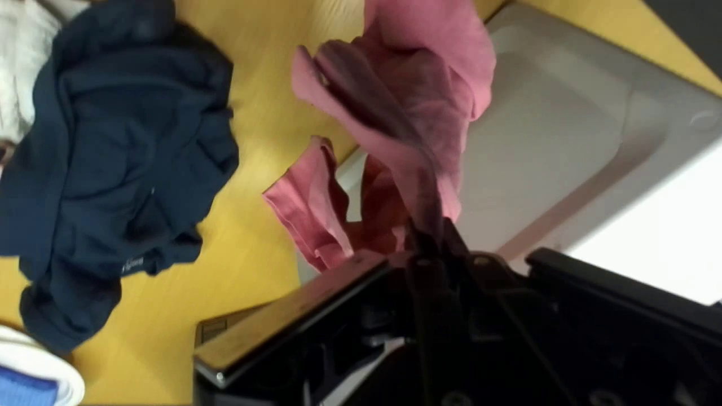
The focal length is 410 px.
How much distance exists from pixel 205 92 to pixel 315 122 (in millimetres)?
137

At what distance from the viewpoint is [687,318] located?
0.327 feet

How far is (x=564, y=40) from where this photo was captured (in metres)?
0.362

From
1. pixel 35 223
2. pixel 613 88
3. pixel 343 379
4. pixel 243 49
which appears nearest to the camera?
pixel 343 379

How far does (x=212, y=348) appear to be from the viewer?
8.7cm

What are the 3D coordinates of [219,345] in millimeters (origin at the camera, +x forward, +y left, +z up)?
(88, 30, -30)

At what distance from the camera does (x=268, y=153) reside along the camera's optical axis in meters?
0.470

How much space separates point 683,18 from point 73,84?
634 mm

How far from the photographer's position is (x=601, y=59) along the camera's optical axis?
0.324 m

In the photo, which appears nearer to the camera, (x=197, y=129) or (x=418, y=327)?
(x=418, y=327)

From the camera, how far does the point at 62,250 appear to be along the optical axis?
0.365 m

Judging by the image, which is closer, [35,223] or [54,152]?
[54,152]

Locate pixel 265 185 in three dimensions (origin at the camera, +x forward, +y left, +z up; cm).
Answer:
(49.7, 11.6, 2.3)

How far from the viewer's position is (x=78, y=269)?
38.6 cm

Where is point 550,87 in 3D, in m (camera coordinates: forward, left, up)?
(0.347, -0.158, 0.099)

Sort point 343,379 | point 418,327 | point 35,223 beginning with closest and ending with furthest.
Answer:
point 418,327 < point 343,379 < point 35,223

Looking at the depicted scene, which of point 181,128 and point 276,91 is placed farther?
point 276,91

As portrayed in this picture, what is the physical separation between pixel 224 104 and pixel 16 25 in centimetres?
15.6

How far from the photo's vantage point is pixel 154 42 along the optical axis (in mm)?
314

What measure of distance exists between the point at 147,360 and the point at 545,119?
658 mm

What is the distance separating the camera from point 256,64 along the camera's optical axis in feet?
1.324

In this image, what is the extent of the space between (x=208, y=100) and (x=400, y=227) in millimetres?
249

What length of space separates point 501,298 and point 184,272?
530mm
